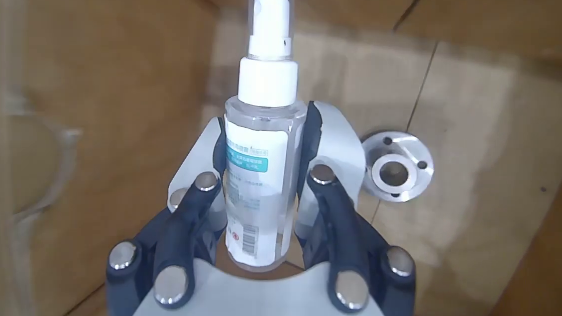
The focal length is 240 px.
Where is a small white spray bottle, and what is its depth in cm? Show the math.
Location: (263, 118)
Endpoints: (225, 129), (302, 129)
Apparent span = 302 - 225 = 77 px
Physical span ~ 3.4 cm
Distance from the camera = focal length * physical span / apparent span = 240 * 3.4 / 77 = 10.6 cm
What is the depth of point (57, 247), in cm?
13.6
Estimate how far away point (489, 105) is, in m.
0.16
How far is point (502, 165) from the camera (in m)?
0.16
